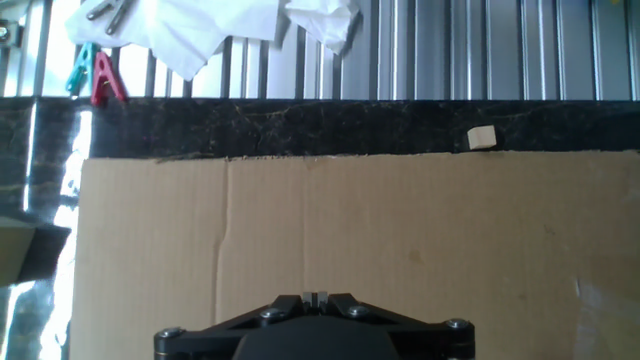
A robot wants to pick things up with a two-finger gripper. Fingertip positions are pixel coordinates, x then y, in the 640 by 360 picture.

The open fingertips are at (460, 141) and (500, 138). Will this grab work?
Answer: Yes

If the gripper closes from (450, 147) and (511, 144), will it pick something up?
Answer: Yes

